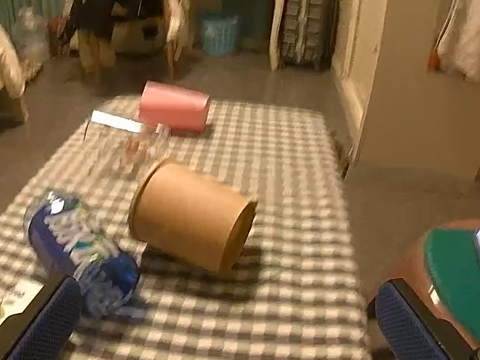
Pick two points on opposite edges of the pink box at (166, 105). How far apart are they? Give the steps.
Real span ≈ 10.0 cm
Endpoints: (140, 101), (208, 113)
Span in the image = √((208 - 140)² + (113 - 101)²) = 69 px
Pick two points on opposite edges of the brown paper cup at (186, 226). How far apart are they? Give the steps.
Real span ≈ 7.3 cm
Endpoints: (173, 256), (209, 176)
Span in the image = √((209 - 173)² + (256 - 176)²) = 88 px
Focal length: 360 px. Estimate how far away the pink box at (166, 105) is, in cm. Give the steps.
Distance from the camera = focal length · real span / span in the image = 360 · 10.0 / 69 = 52.2 cm
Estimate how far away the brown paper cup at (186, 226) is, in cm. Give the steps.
Distance from the camera = focal length · real span / span in the image = 360 · 7.3 / 88 = 29.9 cm
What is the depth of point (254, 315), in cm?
27.3
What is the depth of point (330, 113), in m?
1.802
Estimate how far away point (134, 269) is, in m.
0.273
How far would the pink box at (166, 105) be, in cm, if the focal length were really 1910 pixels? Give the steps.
Distance from the camera = focal length · real span / span in the image = 1910 · 10.0 / 69 = 276.8 cm
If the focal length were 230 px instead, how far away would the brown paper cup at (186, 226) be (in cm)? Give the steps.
Distance from the camera = focal length · real span / span in the image = 230 · 7.3 / 88 = 19.1 cm
